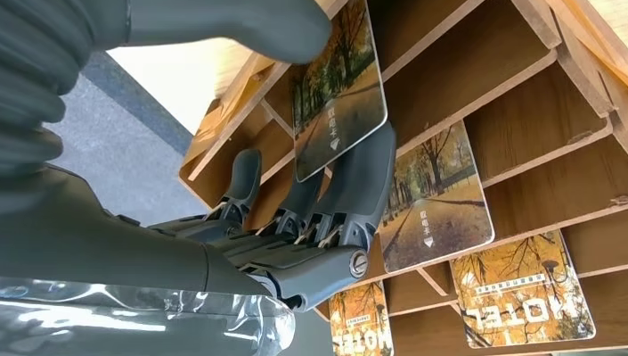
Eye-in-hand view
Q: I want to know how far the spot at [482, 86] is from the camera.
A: 12.2 cm
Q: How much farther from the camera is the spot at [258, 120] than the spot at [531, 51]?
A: 13.4 cm
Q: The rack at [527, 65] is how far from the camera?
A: 10.9 cm
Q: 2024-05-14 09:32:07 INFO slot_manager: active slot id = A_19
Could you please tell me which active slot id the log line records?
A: A_19
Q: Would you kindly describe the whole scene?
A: A dark grey robotic hand reaches in from the left in front of a brown wooden rack divided into compartments. Several cards with autumn-coloured pictures are in view, some of them resting in the rack. A grey surface is visible in the background on the left.
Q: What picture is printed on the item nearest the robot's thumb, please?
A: It shows an autumn scene with trees and a path, along with some small white writing.
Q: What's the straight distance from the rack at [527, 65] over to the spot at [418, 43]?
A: 3.2 cm
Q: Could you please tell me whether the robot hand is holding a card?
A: Yes, the robot hand is holding a card between its thumb and fingers.
